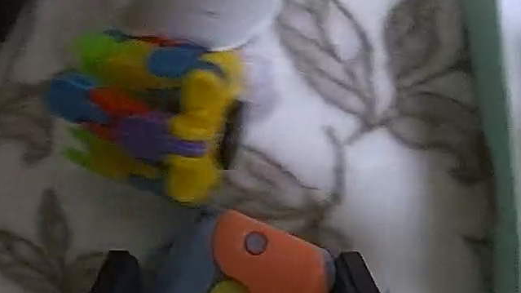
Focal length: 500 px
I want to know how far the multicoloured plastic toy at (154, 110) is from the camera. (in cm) roughly 10.9 cm
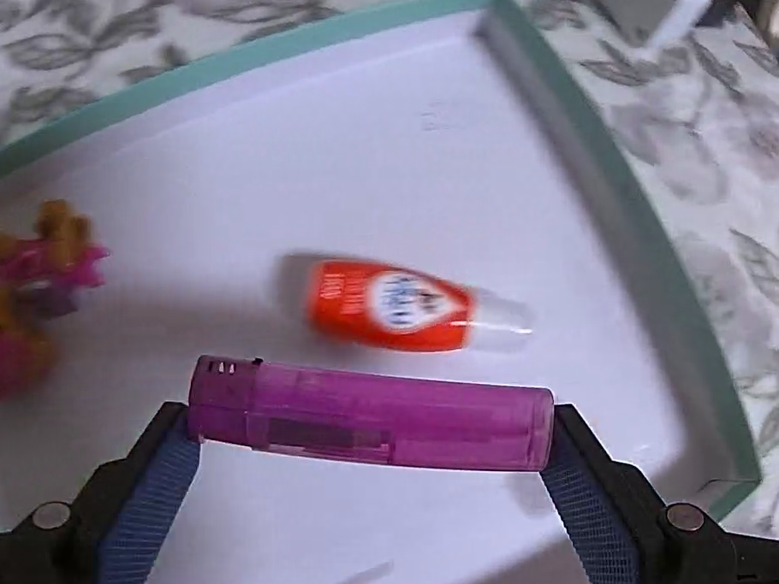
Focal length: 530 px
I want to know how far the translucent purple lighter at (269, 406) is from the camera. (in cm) roughly 10.5 cm
